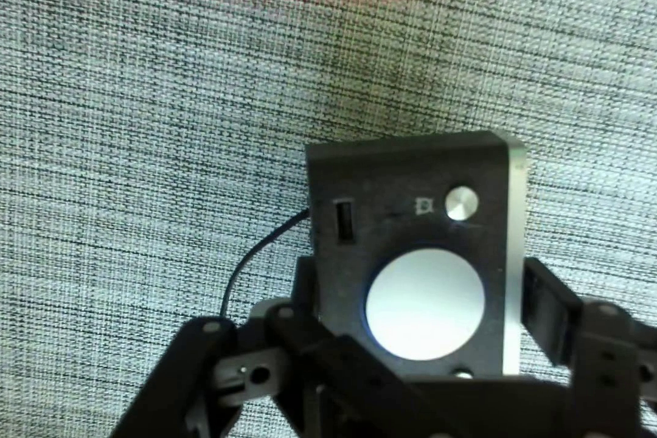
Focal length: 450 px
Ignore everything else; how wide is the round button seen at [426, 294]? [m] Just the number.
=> 0.039
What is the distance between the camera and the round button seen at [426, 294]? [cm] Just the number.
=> 14.5
